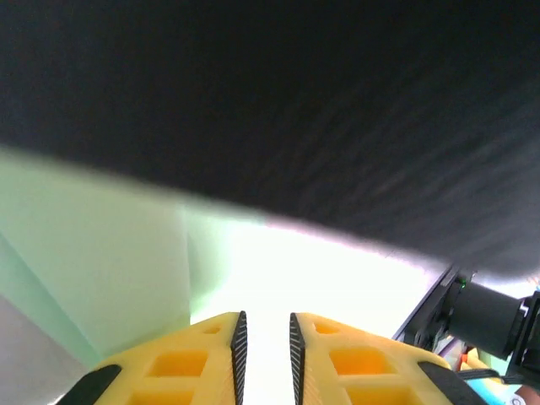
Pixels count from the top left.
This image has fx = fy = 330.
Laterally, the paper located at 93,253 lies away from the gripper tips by 1.5 inches to the left.
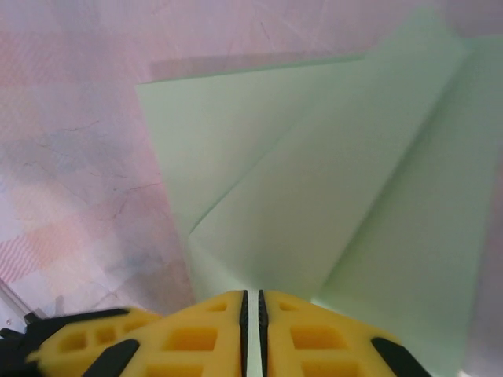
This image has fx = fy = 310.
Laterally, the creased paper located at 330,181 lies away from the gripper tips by 0.8 inches to the right.
